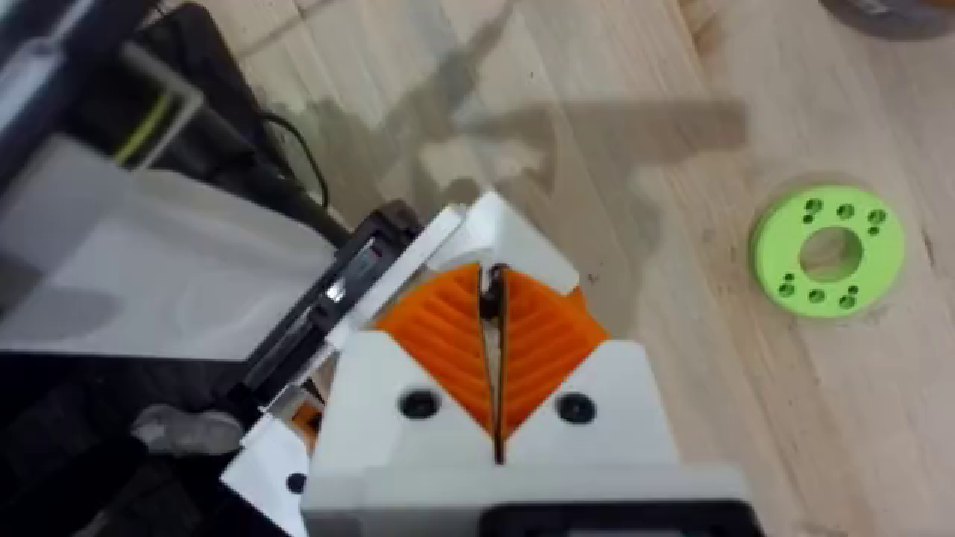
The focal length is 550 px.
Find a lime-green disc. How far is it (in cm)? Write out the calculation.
Pixel: (827, 291)
Edges: (827, 185), (827, 316)
Span in pixels = 316 - 185 = 131 px
Actual span ≈ 8.7 cm
Distance = focal length · actual span / span in pixels = 550 · 8.7 / 131 = 36.5 cm
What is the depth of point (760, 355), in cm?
39.1
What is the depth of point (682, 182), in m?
0.368
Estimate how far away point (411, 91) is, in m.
0.377
